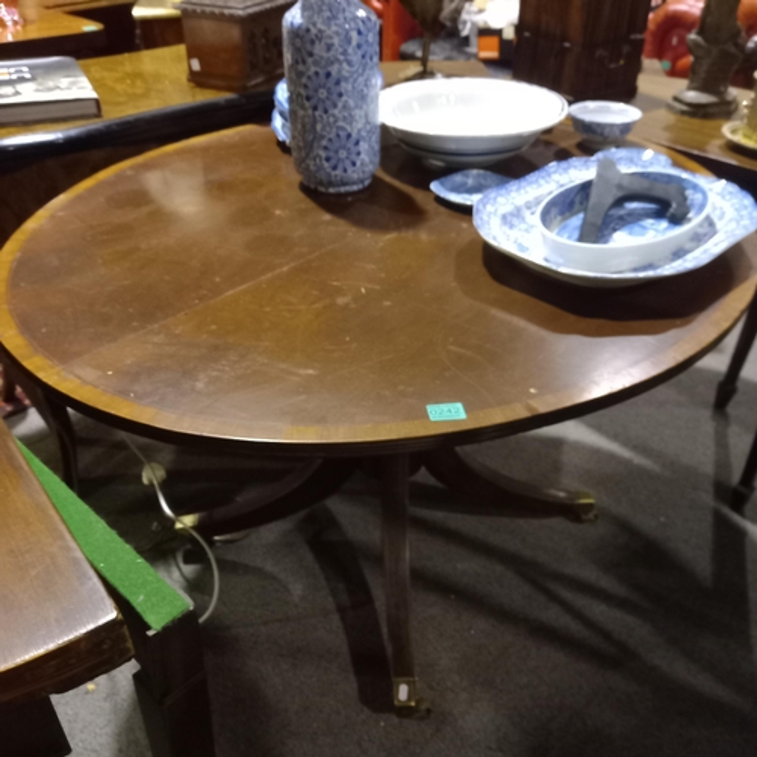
Estimate the table leg at (397, 582)'s real width, not how big it looks in the image. A rough figure will do. Write numbers in words.
five centimetres

What's your best estimate of how long the white ceramic bowl at (470, 114) is? A rough figure will do. Write numbers in words.
thirty-seven centimetres

How much length does the blue bowl at (619, 226) have? A rough figure will do. Write numbers in words.
twenty-eight centimetres

